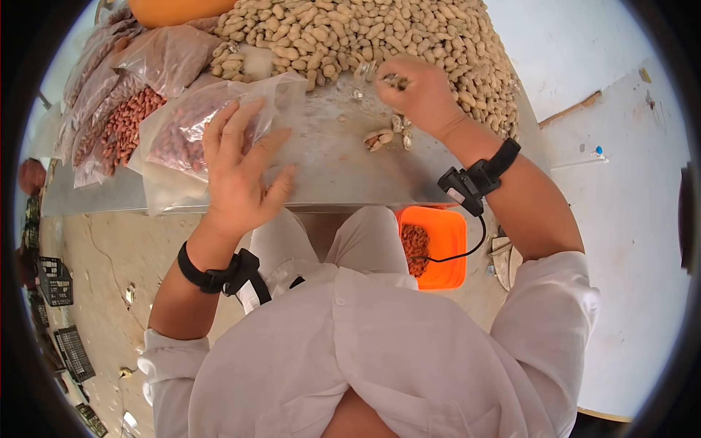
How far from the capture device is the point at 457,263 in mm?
844

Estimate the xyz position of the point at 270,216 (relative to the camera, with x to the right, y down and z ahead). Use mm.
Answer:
(-91, -2, 229)

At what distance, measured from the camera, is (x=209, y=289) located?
22.0cm

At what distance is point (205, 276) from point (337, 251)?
0.413m

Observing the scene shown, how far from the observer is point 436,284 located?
922 mm

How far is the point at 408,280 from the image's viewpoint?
0.483 meters

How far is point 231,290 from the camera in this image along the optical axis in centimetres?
27.6

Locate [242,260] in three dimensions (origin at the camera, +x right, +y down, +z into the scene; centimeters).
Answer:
(-14.9, 5.6, 26.7)

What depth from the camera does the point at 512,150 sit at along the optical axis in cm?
19.7

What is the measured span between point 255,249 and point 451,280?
2.538ft

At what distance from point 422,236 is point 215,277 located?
3.304 ft

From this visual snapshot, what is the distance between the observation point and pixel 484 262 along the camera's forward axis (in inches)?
49.82

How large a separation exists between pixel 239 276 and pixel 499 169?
34.6cm

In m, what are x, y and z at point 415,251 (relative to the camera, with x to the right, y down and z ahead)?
(0.292, 0.162, 1.053)

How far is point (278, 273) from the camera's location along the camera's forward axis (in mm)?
461

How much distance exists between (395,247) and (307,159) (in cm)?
35.9

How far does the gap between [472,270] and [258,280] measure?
4.052 ft

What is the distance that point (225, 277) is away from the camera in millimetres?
231
